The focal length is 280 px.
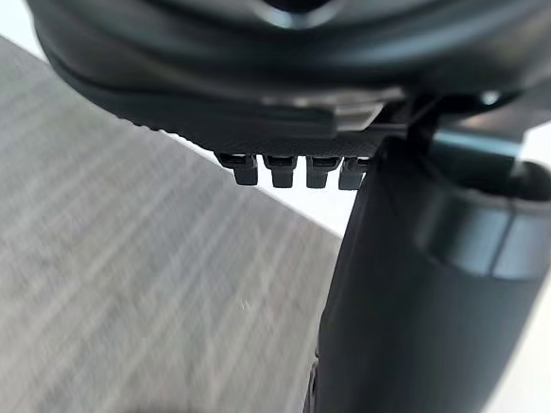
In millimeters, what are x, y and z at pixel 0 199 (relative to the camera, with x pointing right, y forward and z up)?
(-565, 622, 13)

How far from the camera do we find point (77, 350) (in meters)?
0.55

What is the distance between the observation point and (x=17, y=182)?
2.134 ft

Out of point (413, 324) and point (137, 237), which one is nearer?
point (413, 324)

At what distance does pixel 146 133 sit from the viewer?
2.646 feet

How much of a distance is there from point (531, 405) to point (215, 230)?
0.70 metres

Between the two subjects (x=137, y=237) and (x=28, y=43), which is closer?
(x=137, y=237)

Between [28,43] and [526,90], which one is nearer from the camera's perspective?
[526,90]

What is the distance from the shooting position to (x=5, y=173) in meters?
0.65

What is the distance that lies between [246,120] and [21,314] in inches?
27.57

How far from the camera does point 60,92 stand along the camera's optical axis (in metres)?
0.79

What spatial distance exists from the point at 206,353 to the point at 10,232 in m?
0.46

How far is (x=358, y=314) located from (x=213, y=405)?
0.64 metres

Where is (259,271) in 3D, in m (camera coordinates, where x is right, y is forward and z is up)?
(-0.040, 0.715, -0.164)

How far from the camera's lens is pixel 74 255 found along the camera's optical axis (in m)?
0.62

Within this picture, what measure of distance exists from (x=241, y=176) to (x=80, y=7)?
0.288 feet

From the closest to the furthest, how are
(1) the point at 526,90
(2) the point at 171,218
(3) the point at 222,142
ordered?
(1) the point at 526,90
(3) the point at 222,142
(2) the point at 171,218

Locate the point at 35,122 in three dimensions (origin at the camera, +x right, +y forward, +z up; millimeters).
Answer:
(-573, 727, 201)

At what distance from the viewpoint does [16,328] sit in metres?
0.53

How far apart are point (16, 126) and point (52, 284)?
0.40 metres

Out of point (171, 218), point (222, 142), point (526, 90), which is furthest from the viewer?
point (171, 218)

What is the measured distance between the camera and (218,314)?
0.64 metres

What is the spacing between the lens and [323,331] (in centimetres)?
7.8
